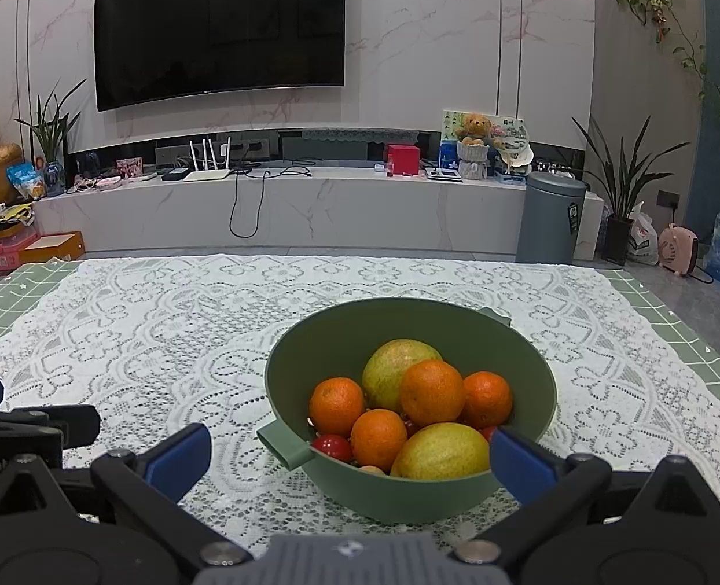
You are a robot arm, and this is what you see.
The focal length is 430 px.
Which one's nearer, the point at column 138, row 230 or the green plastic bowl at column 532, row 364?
green plastic bowl at column 532, row 364

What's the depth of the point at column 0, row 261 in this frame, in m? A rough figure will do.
1.70

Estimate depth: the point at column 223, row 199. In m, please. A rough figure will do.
1.80

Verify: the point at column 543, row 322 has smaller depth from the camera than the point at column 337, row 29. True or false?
true

